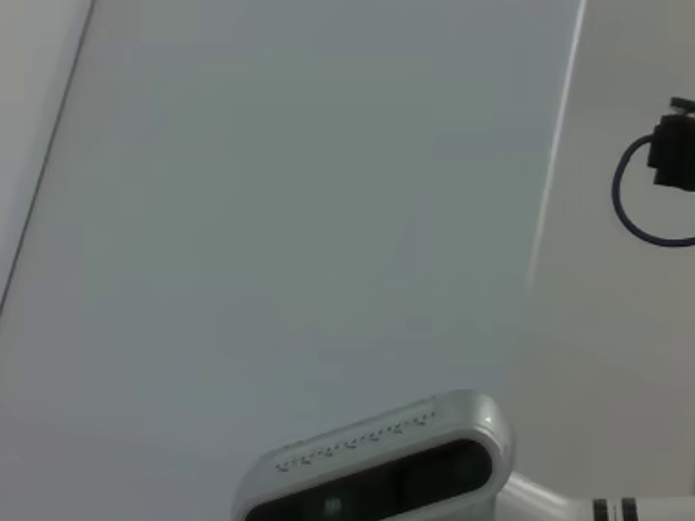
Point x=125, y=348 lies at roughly 81.9 cm from the camera.
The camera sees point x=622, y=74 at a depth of 198.5 cm.
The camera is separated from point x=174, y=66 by 85.6 cm.
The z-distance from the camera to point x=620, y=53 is 199.1 cm.
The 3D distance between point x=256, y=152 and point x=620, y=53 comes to 130.8 cm.
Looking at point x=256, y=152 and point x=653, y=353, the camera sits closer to point x=256, y=152.
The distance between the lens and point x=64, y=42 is 84.3 cm.
